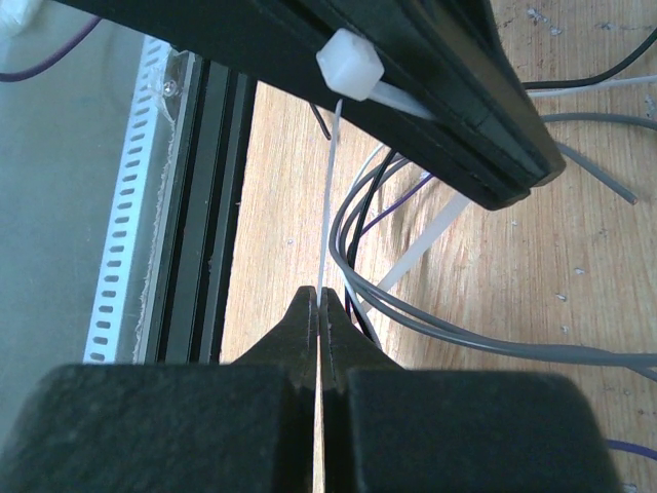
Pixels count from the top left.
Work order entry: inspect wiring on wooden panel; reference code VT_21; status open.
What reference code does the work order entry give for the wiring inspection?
VT_21
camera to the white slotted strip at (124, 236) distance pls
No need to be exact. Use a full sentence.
The camera's distance to the white slotted strip at (124, 236) comes out to 0.29 metres.
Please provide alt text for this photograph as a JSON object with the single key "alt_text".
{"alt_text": "A dark gripper in front of a wooden surface with loose cables, a black bar fastened with a white cable tie, and a pale slotted strip to the left."}
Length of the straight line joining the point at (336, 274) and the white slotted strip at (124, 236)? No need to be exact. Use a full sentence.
The white slotted strip at (124, 236) lies at a distance from the point at (336, 274) of about 0.18 metres.
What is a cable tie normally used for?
Fastening or bundling items together
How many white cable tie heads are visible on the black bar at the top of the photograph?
One
